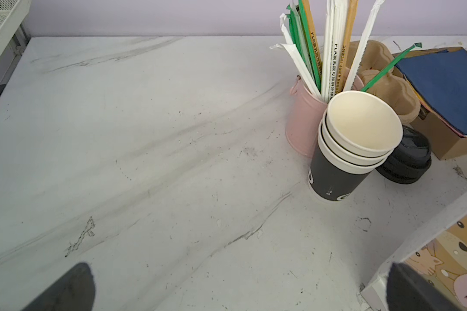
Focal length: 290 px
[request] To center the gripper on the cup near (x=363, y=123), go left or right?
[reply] right
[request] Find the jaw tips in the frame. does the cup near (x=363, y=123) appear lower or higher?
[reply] higher
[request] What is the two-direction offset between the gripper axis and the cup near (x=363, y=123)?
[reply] 0.146 m right and 0.084 m down
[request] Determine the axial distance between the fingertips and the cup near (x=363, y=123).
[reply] approx. 0.256 m
